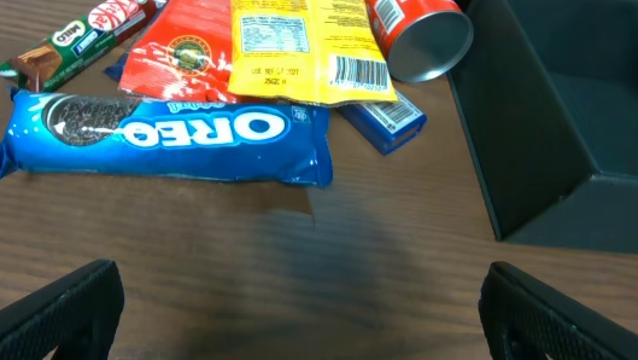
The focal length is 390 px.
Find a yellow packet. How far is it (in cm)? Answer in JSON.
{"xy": [308, 53], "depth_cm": 24.5}
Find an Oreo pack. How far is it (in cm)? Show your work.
Location: (82, 134)
Endpoints: (4, 135), (326, 140)
Apparent span = sqrt((326 - 4)^2 + (140 - 135)^2) = 322 px
True span: about 17.0 cm
Depth = focal length * true span / apparent span = 390 * 17.0 / 322 = 20.6 cm
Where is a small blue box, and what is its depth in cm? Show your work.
Location: (387, 122)
Endpoints: (363, 135), (403, 95)
Apparent span = sqrt((403 - 363)^2 + (135 - 95)^2) = 57 px
True span: about 4.1 cm
Depth = focal length * true span / apparent span = 390 * 4.1 / 57 = 28.1 cm
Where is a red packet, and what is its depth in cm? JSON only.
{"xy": [179, 62], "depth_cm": 25.8}
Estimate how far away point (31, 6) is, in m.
0.314
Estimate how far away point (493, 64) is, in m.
0.276
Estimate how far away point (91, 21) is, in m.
0.281
